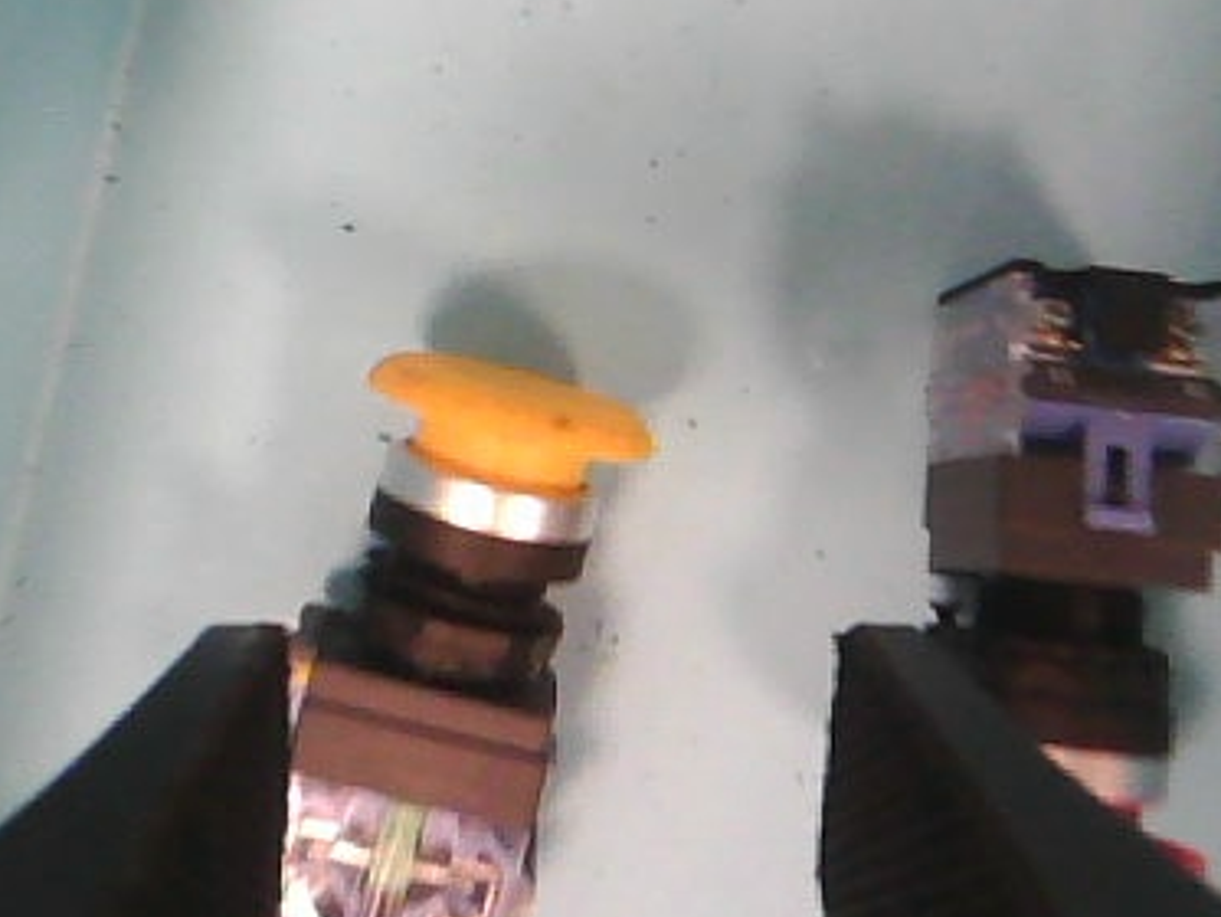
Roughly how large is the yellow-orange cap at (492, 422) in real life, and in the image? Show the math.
Real size ≈ 3.4 cm
Edge pixels: (370, 386), (625, 461)
Apparent size = √((625 - 370)² + (461 - 386)²) = 266 px
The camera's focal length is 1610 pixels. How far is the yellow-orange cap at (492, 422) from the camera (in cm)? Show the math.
Depth = focal length × real size / apparent size = 1610 × 3.4 / 266 = 20.6 cm
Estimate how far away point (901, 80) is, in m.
0.235
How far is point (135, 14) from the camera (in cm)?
23.0
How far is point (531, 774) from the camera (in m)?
0.203
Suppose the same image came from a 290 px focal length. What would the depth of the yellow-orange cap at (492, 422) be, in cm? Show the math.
Depth = focal length × real size / apparent size = 290 × 3.4 / 266 = 3.7 cm
